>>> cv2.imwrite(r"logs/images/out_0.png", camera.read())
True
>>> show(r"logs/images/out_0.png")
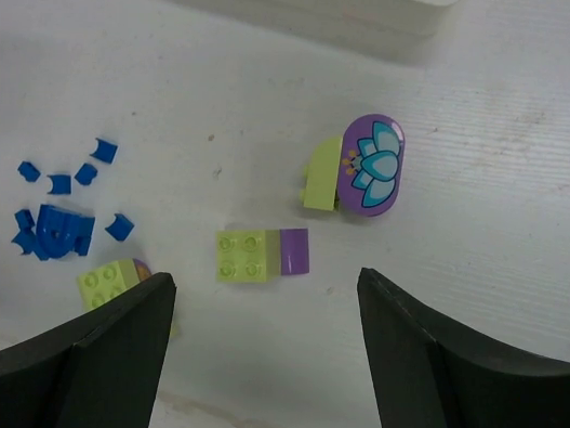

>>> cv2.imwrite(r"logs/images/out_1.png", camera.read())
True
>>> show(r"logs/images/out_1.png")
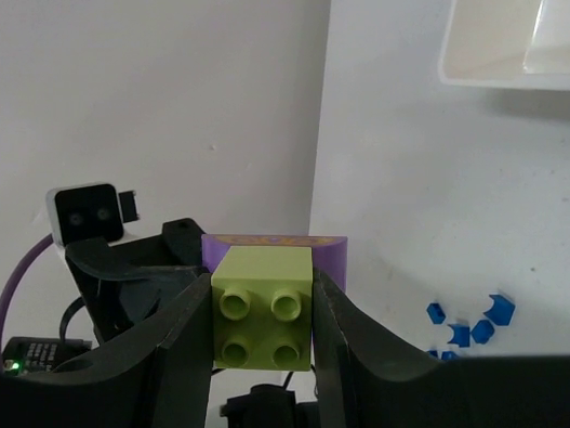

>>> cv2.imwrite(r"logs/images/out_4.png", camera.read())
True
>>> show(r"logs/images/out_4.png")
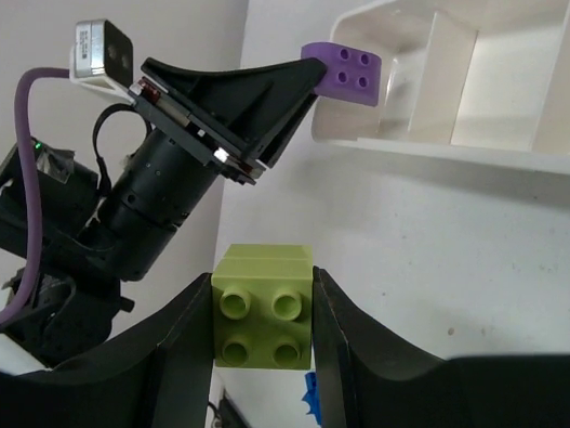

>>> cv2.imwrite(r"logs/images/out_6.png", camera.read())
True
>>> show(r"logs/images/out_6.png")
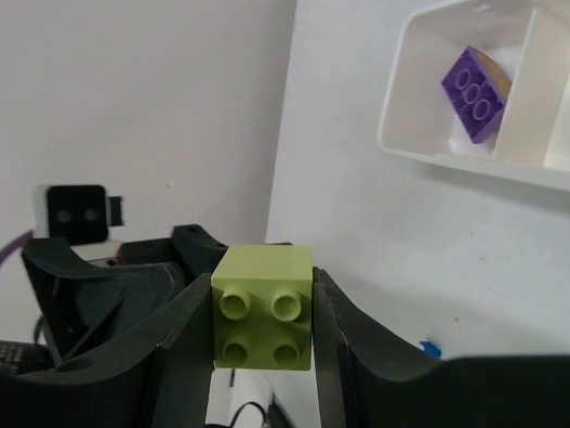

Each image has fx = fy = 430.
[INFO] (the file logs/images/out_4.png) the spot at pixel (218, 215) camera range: 83.6 centimeters
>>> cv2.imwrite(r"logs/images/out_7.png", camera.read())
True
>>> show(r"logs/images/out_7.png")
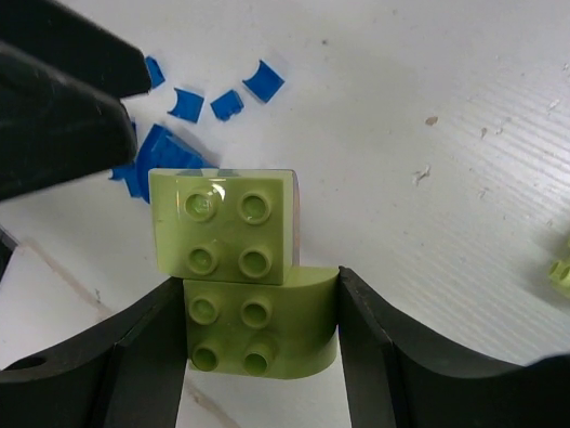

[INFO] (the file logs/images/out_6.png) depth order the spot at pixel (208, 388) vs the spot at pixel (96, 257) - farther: the spot at pixel (96, 257)
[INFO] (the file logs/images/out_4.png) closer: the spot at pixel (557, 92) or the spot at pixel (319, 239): the spot at pixel (557, 92)
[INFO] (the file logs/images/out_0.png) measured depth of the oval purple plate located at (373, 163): 26.6 centimeters
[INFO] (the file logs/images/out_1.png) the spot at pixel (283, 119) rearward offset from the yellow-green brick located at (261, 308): 62.6 centimeters
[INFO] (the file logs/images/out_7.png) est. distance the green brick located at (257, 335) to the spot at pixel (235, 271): 2.0 centimeters
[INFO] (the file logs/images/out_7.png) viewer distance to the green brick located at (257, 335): 12.6 centimeters
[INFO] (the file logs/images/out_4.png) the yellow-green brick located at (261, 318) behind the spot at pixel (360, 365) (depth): 6.0 centimeters
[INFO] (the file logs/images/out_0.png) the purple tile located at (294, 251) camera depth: 29.9 centimeters
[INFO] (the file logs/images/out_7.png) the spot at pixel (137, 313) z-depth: 10.2 centimeters
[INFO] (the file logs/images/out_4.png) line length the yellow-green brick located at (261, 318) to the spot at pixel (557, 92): 16.8 centimeters
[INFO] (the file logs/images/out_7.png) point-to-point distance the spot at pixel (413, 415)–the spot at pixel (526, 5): 20.6 centimeters
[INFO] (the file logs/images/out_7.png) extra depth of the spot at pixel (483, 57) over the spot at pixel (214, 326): 7.7 centimeters
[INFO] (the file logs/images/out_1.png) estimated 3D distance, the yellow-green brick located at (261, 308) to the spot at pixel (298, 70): 67.9 centimeters
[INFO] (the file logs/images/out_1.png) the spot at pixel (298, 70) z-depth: 74.8 centimeters
